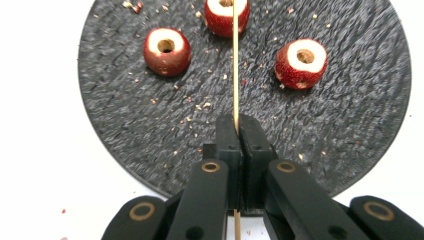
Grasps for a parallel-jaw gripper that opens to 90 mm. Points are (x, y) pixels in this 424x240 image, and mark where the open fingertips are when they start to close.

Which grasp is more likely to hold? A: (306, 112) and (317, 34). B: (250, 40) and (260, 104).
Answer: A

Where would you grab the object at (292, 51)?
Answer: [[259, 57], [339, 82]]

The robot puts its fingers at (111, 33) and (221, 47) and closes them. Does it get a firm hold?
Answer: No

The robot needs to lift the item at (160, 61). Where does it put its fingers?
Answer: [[126, 58], [204, 62]]

